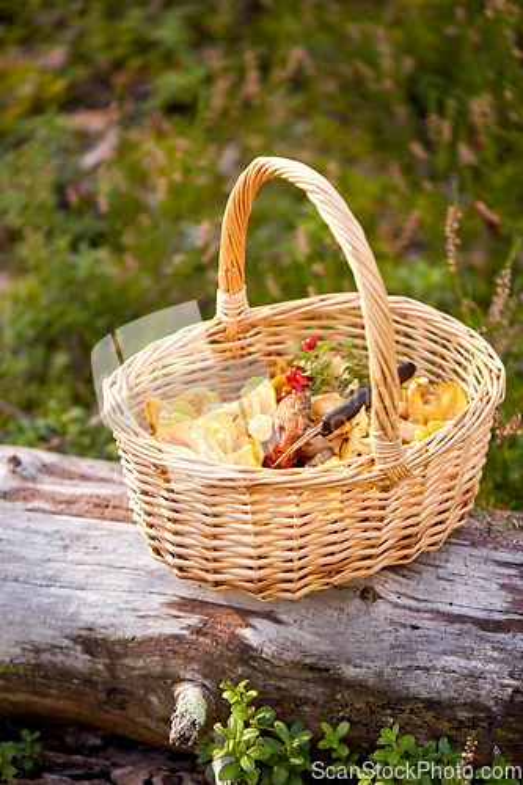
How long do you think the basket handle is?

around 28.8 centimetres

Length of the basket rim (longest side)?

Best guess, 32.8 centimetres.

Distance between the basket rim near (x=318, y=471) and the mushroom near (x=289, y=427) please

Estimated: 13.5 centimetres.

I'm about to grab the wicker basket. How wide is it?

Something like 31.9 centimetres.

